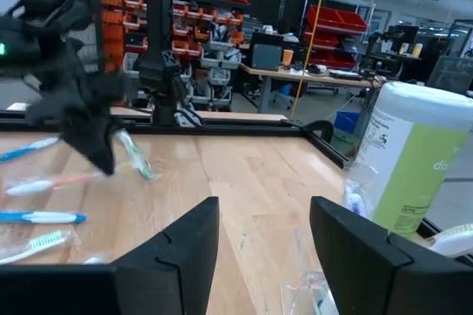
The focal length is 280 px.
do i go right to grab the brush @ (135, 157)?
No
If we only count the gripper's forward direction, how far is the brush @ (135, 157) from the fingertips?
37.5 centimeters
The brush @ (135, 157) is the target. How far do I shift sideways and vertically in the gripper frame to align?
Left 19.2 centimeters, down 11.9 centimeters
